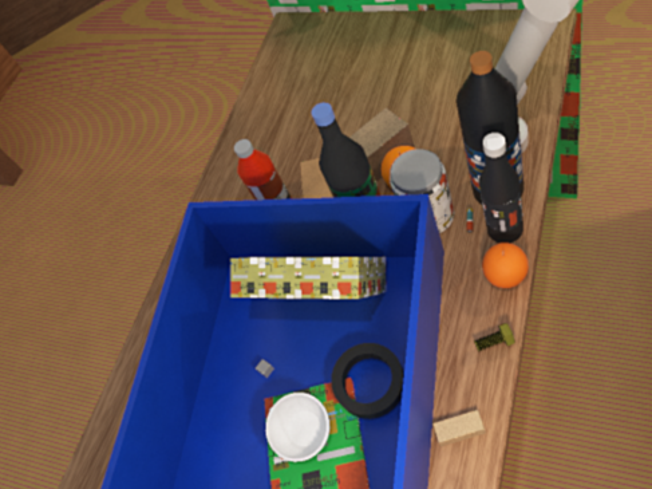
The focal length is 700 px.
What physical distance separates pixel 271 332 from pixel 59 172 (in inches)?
67.16

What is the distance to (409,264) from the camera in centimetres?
117.1

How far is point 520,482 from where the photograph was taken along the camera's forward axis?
1588 millimetres

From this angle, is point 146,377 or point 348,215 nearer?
point 146,377

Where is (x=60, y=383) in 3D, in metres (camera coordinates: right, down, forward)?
(-0.780, 0.409, 2.079)

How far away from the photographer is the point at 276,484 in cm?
103.2

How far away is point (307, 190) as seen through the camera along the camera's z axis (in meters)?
1.256

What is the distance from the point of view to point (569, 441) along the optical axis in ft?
5.260

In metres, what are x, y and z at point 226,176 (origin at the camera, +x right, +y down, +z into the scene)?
(-0.199, -0.137, 1.396)

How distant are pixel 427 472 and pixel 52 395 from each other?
143.9 centimetres

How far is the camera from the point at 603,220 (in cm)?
186.3

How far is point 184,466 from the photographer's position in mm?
1097

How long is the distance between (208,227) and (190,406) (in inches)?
11.68

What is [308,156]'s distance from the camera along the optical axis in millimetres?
1363

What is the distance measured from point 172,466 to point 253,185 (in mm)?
473

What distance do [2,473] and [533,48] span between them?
180.8 cm

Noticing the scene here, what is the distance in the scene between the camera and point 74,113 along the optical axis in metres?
2.730

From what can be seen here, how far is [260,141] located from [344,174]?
1.325 ft

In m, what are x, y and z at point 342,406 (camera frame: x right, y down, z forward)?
(0.024, 0.245, 1.065)
